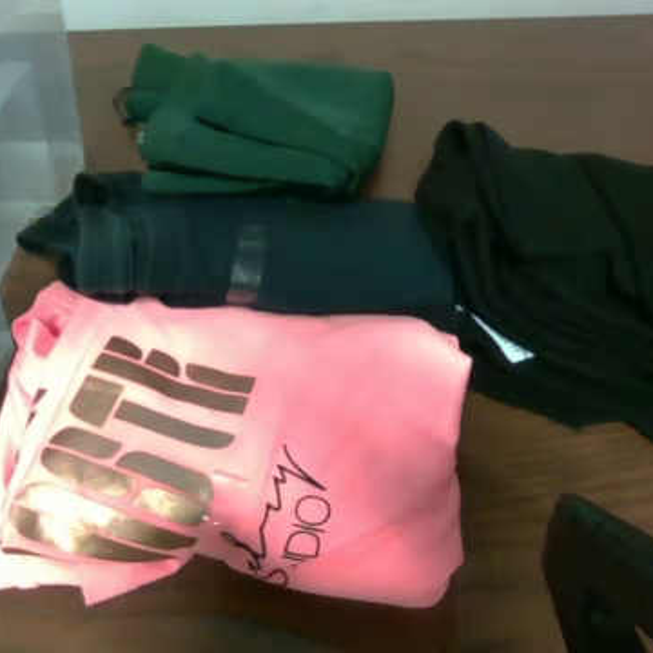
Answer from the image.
How should the TCP move vertically in its camera image, up or down, to point straight at the green garment at (260, 126)?
Answer:
up
how far forward must the claw go to be level with the green garment at (260, 126)
No need to be exact.
Answer:
11 inches
